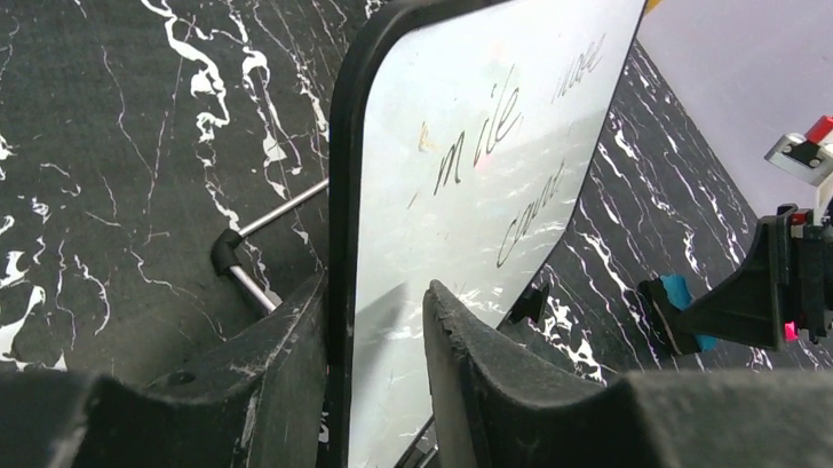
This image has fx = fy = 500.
[request] To protect a centred gripper from the blue eraser located at <675, 284>, on which side should a bumper pad go, right or left?
[reply] right
[request] If air were blown at the blue eraser located at <675, 284> from the outside inward toward the photo's middle, which way would the blue eraser located at <675, 284> be pushed, left or right?
[reply] left
